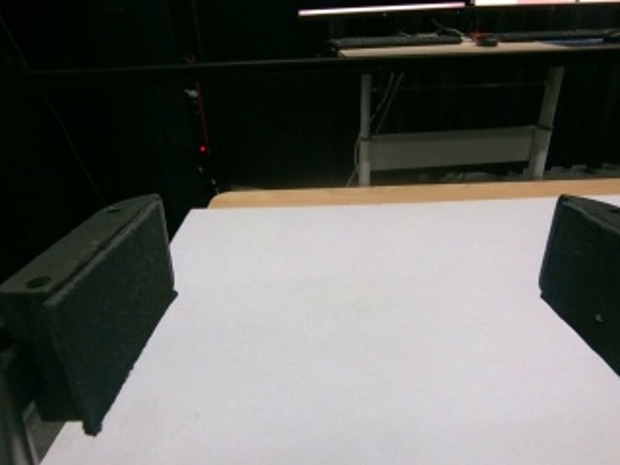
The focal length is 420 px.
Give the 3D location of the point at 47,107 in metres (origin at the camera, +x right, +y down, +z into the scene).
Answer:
(-0.716, -0.341, 1.168)

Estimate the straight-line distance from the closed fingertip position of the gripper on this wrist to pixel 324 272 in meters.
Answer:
0.245

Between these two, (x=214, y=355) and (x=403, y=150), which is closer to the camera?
(x=214, y=355)

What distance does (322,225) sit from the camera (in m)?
0.431

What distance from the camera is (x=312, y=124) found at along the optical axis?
6.662 ft

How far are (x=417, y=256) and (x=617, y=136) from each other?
256.0 cm

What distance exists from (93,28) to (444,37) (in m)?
1.098

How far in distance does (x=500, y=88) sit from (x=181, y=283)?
6.715ft

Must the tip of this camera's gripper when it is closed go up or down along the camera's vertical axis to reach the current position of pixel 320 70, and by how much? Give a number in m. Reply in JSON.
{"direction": "up", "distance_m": 0.399}

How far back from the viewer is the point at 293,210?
472 millimetres

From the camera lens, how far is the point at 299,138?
206.5cm

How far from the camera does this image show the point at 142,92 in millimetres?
1353

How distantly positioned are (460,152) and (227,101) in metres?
1.102

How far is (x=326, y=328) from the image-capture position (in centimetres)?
28.9

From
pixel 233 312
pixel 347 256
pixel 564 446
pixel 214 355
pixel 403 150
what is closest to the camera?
pixel 564 446

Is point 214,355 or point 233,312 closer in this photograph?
point 214,355

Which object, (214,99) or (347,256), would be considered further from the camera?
(214,99)

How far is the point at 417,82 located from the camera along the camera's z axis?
1.983 m

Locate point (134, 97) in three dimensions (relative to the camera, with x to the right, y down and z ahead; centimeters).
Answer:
(-55.6, -42.8, 135.2)

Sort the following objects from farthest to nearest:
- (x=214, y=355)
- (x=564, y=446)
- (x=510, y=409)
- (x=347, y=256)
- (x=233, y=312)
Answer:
(x=347, y=256) → (x=233, y=312) → (x=214, y=355) → (x=510, y=409) → (x=564, y=446)

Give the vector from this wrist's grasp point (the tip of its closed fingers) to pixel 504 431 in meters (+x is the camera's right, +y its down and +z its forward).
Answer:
(0.085, 0.099, 0.098)

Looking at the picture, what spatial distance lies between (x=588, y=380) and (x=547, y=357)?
0.024 metres

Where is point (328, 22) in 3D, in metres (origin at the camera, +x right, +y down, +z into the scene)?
(0.073, -0.825, 1.644)

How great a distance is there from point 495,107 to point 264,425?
2127mm

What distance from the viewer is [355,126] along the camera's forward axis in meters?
2.014

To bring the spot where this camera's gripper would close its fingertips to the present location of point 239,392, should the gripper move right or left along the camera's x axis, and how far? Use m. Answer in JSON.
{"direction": "left", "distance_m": 0.055}

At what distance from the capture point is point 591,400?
0.729 feet
